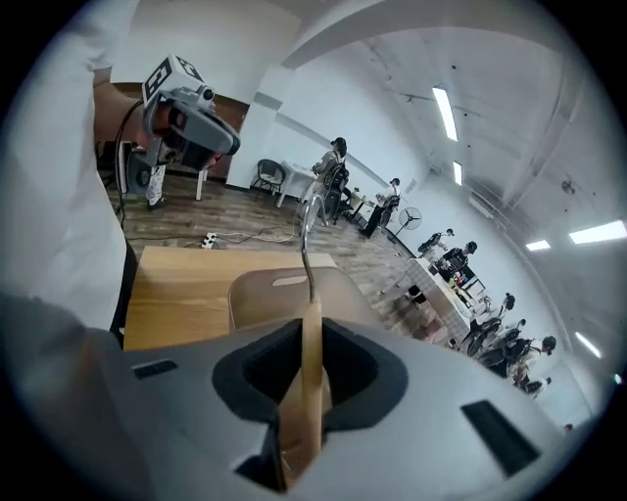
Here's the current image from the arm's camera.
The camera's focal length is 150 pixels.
Q1. How far is the point at (296, 200) from where the picture was taken (feet)? Just the number.
A1. 10.7

Q2. Which has more distance from the camera: the point at (384, 155) or the point at (403, 201)?
A2. point at (403, 201)

Q3. Need the closer of the point at (414, 166) and the point at (415, 295) to the camera.
A3. point at (415, 295)

Q4. Need depth of the point at (343, 241) from the camera. (Unit: feet) Just the number.
A4. 9.5

Q5. Guess how far the point at (409, 205) is from the lens. (Unit: feet) Just the number.
A5. 15.4

Q6. What is the direct line distance between the point at (296, 200) and the point at (415, 295) (feet)? Just the number.
A6. 10.6

